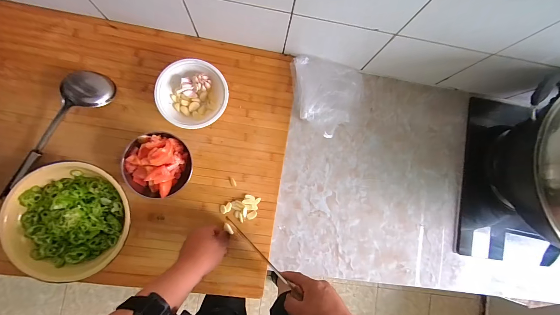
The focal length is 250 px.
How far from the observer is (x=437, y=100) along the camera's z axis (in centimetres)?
65.7

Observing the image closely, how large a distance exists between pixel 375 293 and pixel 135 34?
158.4cm

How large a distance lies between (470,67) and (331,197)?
16.54 inches

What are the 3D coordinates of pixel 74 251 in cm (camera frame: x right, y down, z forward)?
(-39.6, 18.2, 48.6)

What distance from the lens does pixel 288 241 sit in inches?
23.45

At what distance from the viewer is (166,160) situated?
49.0cm

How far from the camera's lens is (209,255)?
44.7 cm

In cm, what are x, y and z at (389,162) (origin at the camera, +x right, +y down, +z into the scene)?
(27.5, 1.1, 63.8)

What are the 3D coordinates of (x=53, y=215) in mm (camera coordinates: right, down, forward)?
(-428, 111, 479)

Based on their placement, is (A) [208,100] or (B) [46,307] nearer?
(A) [208,100]

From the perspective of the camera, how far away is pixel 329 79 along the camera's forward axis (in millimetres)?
587

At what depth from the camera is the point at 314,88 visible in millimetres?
575

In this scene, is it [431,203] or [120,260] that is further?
[431,203]

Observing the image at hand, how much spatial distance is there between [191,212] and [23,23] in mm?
546

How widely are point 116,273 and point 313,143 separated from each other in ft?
1.676

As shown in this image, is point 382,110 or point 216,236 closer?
point 216,236

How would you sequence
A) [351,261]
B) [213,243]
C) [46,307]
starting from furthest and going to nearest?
[46,307] → [351,261] → [213,243]

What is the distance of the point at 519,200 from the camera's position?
0.525 m

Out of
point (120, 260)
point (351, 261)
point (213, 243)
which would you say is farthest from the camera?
point (351, 261)

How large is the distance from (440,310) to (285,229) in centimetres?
156.3

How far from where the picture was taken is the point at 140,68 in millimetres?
568

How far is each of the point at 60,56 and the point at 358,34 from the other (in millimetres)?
665

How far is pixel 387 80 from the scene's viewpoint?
0.651 metres
